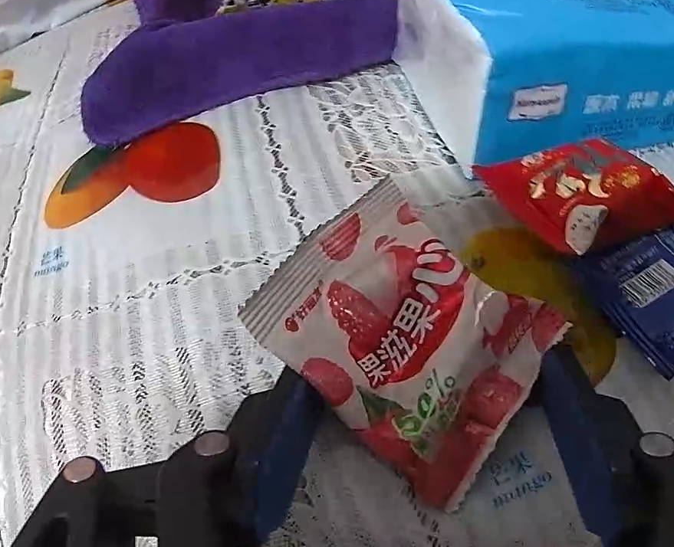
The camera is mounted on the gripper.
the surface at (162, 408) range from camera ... 5.0 in
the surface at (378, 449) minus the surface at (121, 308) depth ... -1.6 in
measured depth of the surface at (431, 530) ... 4.0 in
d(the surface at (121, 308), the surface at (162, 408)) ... 1.6 in
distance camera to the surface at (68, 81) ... 9.2 in
